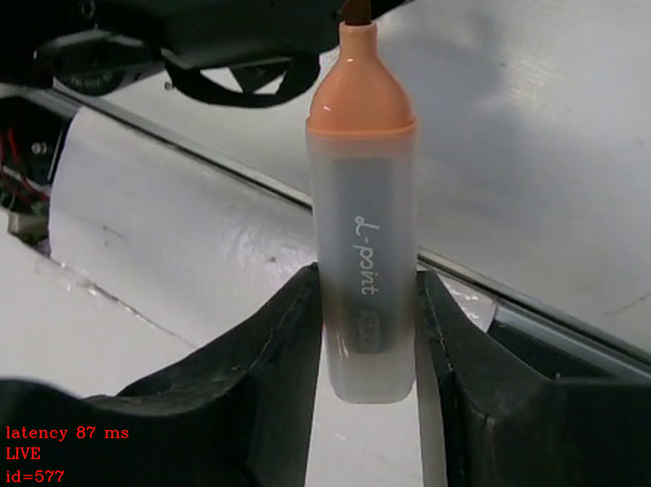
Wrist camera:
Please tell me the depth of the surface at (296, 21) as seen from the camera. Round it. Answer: 17 cm.
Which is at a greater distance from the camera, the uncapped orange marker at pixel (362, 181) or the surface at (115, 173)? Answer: The surface at (115, 173).
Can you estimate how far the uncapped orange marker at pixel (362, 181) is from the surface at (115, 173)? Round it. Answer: 45 cm.
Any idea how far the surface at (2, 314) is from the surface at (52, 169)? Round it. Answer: 17 cm.
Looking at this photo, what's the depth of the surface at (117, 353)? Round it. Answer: 55 cm.
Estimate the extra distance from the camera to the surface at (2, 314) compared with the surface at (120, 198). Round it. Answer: 9 cm.
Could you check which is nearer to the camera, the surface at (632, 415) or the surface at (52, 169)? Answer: The surface at (632, 415).
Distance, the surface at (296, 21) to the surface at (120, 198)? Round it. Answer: 39 cm.
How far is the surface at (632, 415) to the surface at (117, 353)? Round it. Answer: 56 cm.
